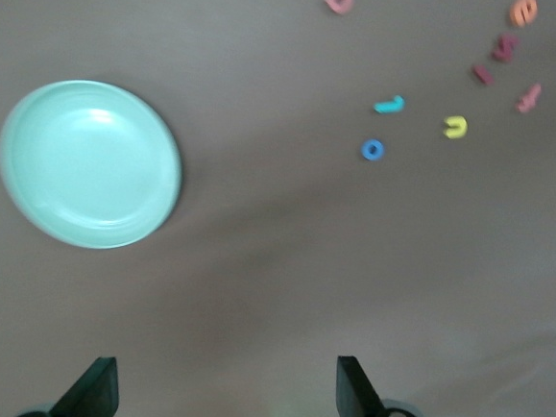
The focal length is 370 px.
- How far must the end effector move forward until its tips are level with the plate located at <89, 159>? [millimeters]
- approx. 293 millimeters
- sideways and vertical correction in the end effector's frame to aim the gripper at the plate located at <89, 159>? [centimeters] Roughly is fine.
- left: 19 centimeters, up: 11 centimeters
